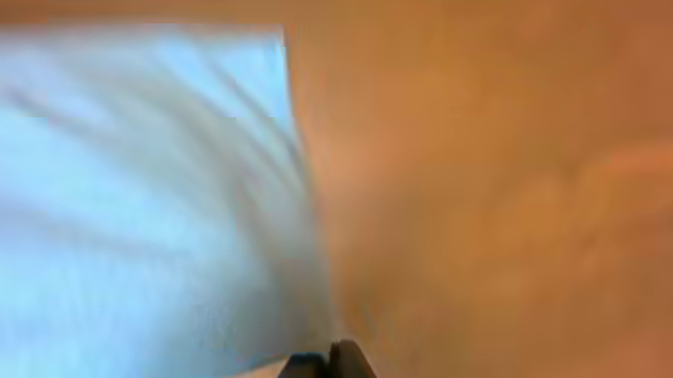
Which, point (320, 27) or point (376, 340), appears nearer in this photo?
point (376, 340)

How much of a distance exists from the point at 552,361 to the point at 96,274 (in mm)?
328

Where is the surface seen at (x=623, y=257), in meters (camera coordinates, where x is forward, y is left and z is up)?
(0.361, -0.217, -0.051)

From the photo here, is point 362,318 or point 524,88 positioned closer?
point 362,318

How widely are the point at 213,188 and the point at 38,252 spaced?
124 mm

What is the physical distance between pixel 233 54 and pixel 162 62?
52 mm

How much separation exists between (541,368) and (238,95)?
29.7cm

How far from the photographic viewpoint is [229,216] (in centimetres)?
33.6

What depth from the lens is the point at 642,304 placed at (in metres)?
0.358

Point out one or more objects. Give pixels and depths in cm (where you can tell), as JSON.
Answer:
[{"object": "table", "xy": [550, 180], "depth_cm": 36.3}, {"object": "shirt", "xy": [81, 223]}]

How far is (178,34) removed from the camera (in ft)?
1.149

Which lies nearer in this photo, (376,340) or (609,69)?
(376,340)

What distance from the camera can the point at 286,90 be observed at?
0.353m

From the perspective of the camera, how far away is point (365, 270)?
0.342 meters

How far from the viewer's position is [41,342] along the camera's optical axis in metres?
0.306

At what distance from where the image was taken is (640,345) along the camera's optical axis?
0.354 m

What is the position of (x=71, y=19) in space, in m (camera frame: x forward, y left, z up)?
(0.345, 0.196, 0.125)

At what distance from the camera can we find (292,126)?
1.147ft
